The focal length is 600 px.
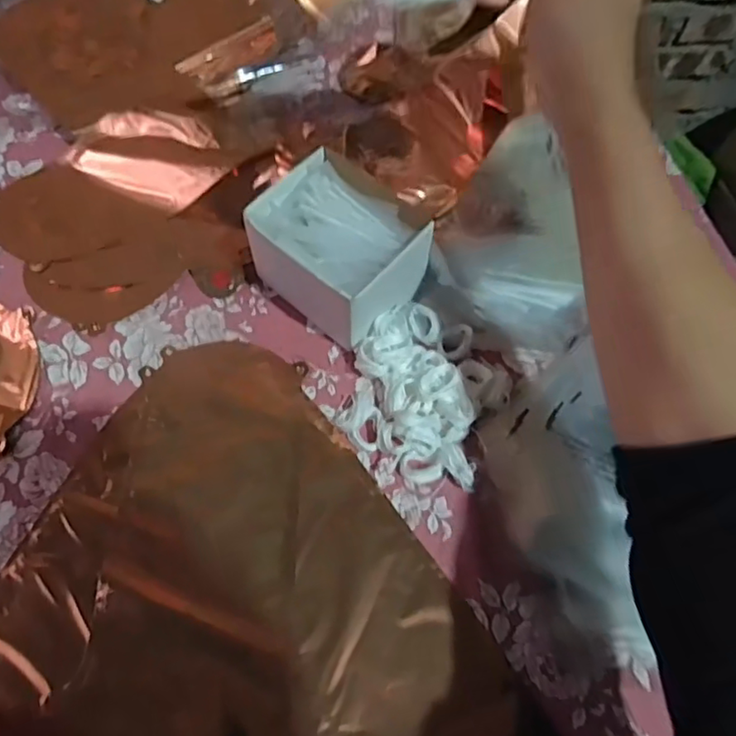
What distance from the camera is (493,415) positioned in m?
0.470

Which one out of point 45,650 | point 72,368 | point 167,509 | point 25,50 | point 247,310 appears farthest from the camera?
point 25,50

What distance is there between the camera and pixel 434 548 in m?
0.411

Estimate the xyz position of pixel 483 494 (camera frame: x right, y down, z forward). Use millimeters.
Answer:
(83, 93, 439)

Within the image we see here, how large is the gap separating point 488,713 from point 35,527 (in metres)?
0.317

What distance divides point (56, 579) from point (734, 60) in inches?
55.45

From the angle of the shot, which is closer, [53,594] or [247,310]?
[53,594]

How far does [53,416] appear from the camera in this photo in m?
0.429

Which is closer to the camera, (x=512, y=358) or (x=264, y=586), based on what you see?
(x=264, y=586)

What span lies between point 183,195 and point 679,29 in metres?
1.015

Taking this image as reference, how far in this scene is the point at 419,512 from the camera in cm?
42.5

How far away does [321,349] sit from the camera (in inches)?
19.36

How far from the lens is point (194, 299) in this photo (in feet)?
1.656

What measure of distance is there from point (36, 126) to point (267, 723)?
0.589m

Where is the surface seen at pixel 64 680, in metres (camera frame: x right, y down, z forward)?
(-0.183, 0.189, 0.332)

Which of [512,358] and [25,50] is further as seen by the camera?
[25,50]

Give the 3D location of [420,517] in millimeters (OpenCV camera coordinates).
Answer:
(37, 106, 423)

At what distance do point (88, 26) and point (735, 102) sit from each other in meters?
1.236

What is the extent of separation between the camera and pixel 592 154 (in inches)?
13.93

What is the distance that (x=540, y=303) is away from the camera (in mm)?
531

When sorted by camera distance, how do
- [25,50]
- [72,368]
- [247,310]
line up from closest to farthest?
1. [72,368]
2. [247,310]
3. [25,50]

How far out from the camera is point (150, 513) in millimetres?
397

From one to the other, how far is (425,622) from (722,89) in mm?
1315
